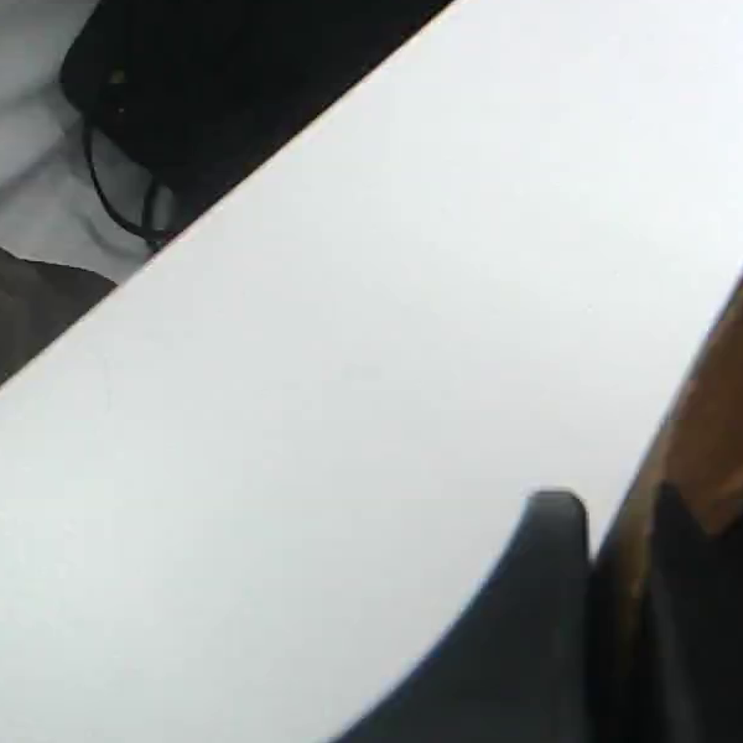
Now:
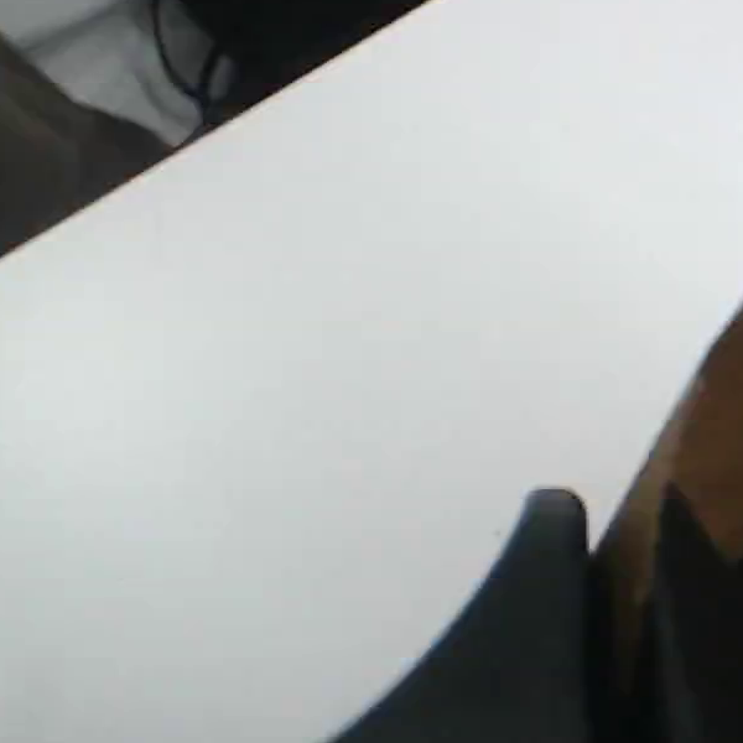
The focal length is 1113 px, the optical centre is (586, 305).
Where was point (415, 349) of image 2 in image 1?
[375, 439]
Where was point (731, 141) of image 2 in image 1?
[647, 185]
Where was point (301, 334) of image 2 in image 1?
[261, 445]
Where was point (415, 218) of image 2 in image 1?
[355, 312]
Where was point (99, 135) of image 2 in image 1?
[46, 286]
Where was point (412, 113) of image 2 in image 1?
[337, 212]
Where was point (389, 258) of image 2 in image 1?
[336, 355]
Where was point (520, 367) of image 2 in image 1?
[480, 438]
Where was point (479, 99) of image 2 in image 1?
[399, 187]
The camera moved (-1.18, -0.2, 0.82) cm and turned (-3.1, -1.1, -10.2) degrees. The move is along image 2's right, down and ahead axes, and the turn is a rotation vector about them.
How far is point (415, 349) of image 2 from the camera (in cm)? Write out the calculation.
In image 1: (375, 439)
Lens distortion: small
Corrected for the turn = (375, 439) rotated by (3.1, 1.1, 10.2) degrees = (383, 341)
Parallax in x = 383 - 415 = -32 px
Pixels from centre = 383 - 586 = -203 px
Depth = (focal length * move right - pixels from centre * move ahead) / parallax = (1113 * (-1.18) - (-203) * 0.82) / (-32) = (-1313.34 - (-166.46)) / (-32) = -1146.88 / (-32) = 35.8 cm
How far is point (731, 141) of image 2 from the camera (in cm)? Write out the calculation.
In image 1: (647, 185)
Lens distortion: small
Corrected for the turn = (647, 185) rotated by (3.1, 1.1, 10.2) degrees = (695, 139)
Parallax in x = 695 - 731 = -36 px
Pixels from centre = 695 - 586 = 109 px
Depth = (focal length * move right - pixels from centre * move ahead) / parallax = (1113 * (-1.18) - 109 * 0.82) / (-36) = (-1313.34 - 89.38) / (-36) = -1402.72 / (-36) = 39.0 cm
